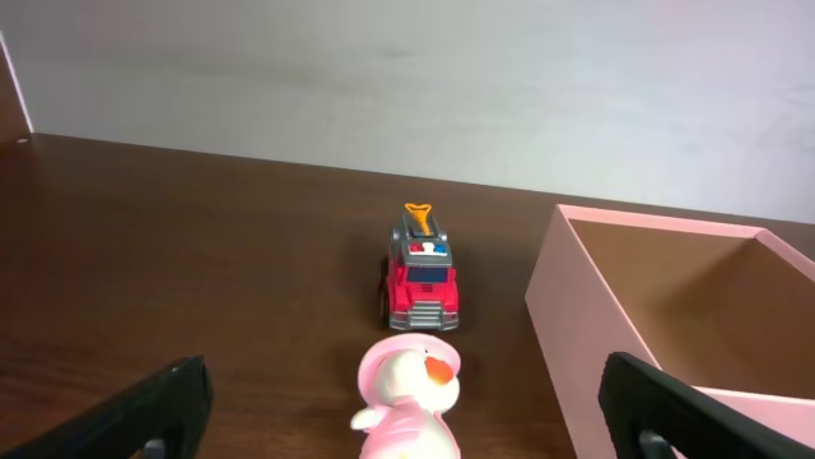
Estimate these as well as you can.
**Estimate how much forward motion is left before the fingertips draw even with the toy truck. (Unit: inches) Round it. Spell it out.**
eight inches

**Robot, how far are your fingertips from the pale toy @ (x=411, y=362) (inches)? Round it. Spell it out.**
six inches

